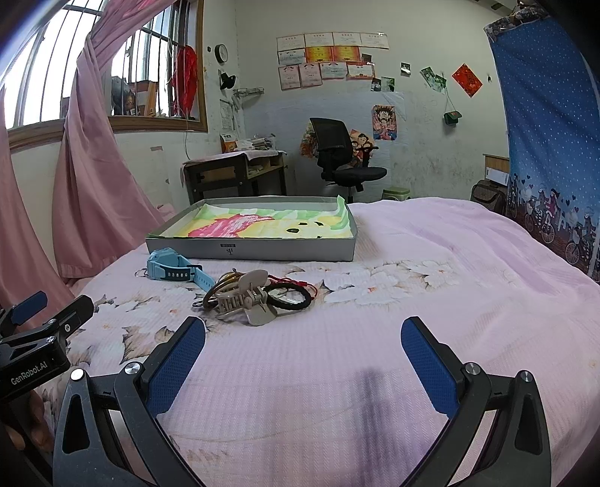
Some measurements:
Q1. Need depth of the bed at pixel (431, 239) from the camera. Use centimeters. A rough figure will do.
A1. 48 cm

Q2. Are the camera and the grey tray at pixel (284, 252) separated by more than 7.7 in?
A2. yep

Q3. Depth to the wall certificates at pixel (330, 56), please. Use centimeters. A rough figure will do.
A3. 255 cm

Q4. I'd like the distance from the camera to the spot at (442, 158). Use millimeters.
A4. 2788 mm

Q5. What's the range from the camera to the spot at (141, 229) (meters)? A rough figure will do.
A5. 1.04 m

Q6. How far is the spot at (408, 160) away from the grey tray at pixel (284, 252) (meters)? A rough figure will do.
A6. 2.94 m

